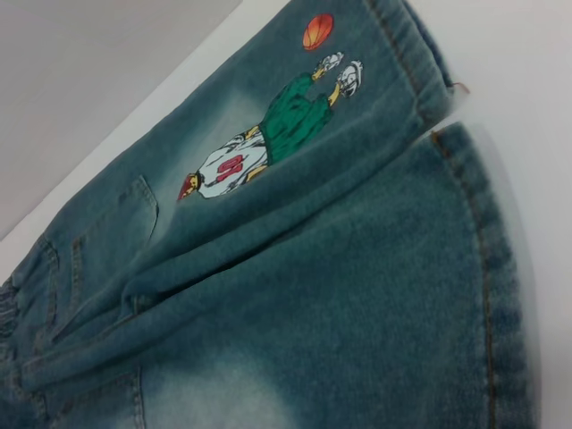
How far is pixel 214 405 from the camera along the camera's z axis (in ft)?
1.056

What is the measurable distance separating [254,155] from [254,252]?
7.9 centimetres

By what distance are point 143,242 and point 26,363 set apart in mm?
170

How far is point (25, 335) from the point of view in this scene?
54.7 centimetres

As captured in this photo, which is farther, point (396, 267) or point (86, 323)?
point (86, 323)

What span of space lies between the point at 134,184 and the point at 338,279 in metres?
0.289

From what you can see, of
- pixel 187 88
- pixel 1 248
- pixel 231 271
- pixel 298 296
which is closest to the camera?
pixel 298 296

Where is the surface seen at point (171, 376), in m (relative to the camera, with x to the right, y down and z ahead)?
(-0.080, 0.105, 0.358)

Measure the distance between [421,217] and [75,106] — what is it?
418 mm

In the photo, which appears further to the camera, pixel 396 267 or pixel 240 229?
pixel 240 229

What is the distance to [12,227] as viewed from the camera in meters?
0.709

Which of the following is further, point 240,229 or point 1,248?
point 1,248

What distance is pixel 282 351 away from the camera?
296 mm

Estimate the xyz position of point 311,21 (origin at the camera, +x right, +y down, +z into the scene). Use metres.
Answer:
(0.014, -0.141, 0.393)

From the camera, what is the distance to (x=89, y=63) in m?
0.507

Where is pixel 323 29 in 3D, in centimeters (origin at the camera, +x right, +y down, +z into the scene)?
(2.2, -13.1, 38.1)

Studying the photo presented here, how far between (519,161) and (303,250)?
124 millimetres

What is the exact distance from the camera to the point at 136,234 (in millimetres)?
467

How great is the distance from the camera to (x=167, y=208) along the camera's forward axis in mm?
443

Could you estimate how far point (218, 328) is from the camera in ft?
1.109

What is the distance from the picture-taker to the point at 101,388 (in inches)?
16.31

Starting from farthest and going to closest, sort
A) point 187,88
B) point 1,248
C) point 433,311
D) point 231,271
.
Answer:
1. point 1,248
2. point 187,88
3. point 231,271
4. point 433,311

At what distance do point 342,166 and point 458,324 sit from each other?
11.5 centimetres
